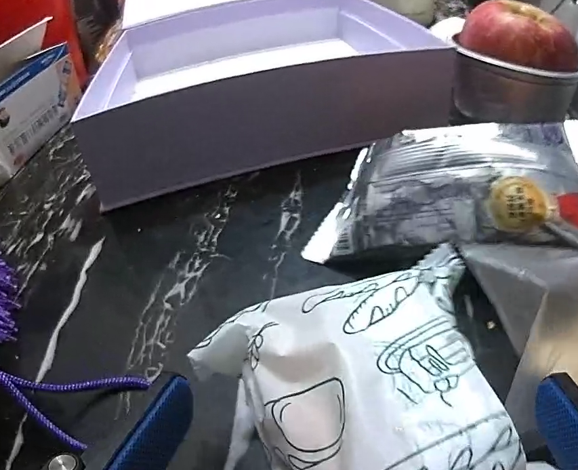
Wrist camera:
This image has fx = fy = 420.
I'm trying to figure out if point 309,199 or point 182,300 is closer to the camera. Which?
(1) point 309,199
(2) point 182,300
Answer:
(2)
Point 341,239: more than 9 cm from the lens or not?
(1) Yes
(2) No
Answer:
(1)
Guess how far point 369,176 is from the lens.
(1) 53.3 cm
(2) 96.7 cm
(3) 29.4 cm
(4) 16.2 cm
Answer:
(4)
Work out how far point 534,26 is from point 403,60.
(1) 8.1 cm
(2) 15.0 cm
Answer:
(1)
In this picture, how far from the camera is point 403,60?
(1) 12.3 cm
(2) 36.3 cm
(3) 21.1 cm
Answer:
(3)
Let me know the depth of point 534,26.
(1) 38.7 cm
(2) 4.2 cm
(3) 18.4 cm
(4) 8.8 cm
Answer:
(3)
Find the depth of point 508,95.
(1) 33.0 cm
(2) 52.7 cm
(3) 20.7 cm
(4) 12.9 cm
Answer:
(3)
